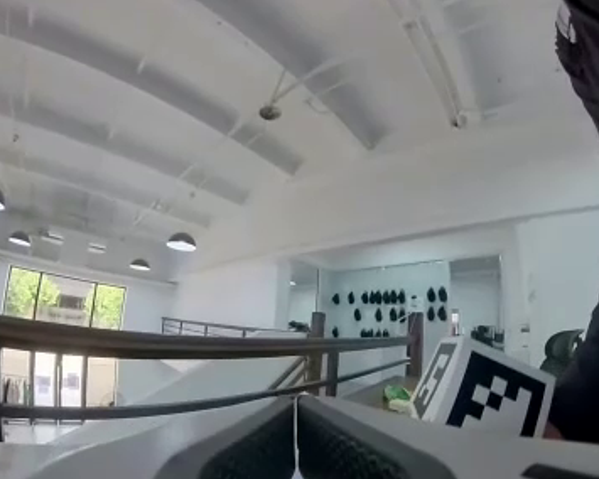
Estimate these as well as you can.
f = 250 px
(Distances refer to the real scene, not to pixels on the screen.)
the spot at pixel [375, 211] to the spot at pixel [517, 311] dist: 2.69 m
camera range to the spot at pixel [458, 95]: 2.31 m
relative depth the spot at pixel [323, 179] wrt the spot at pixel [459, 68]: 2.07 m
